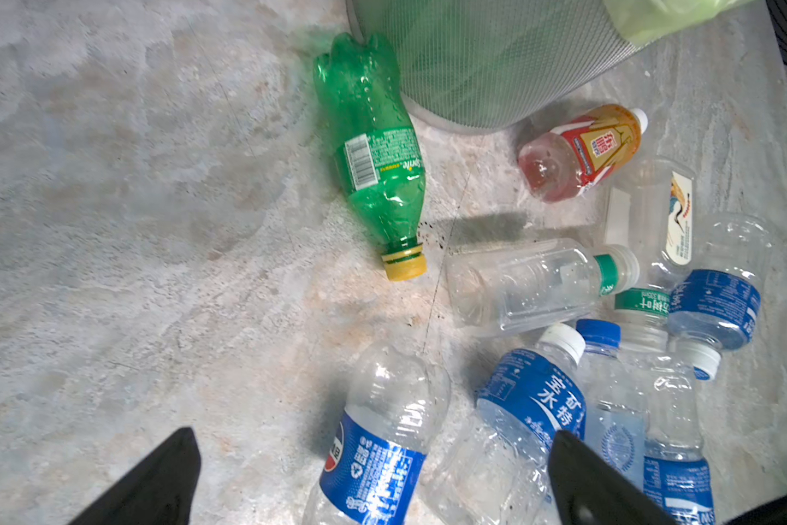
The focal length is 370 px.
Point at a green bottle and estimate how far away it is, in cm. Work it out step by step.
Position in the image: (356, 73)
Endpoints: (336, 166), (418, 145)
Size in the image = √((418 - 336)² + (166 - 145)²) = 85 px
True size ≈ 5.7 cm
Depth = focal length · true size / size in the image = 370 · 5.7 / 85 = 24.8 cm
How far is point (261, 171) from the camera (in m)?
0.271
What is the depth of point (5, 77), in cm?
22.9
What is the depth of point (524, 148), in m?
0.341
